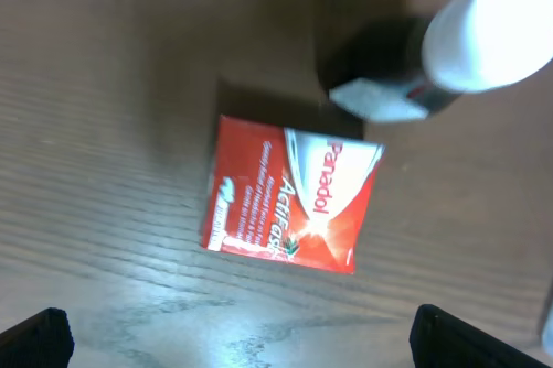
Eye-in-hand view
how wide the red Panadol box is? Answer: 8.2 centimeters
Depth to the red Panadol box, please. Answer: 18.1 centimeters
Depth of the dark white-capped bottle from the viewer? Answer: 12.1 centimeters
